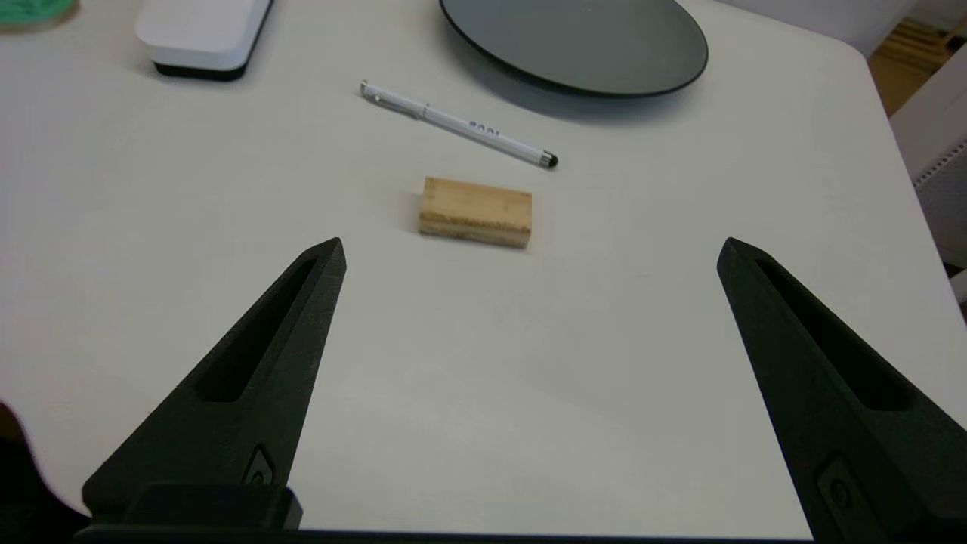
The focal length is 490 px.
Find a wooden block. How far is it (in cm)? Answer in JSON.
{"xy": [468, 210], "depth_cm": 25.2}
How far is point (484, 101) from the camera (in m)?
0.342
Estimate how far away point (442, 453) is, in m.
0.189
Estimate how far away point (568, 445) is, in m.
0.199
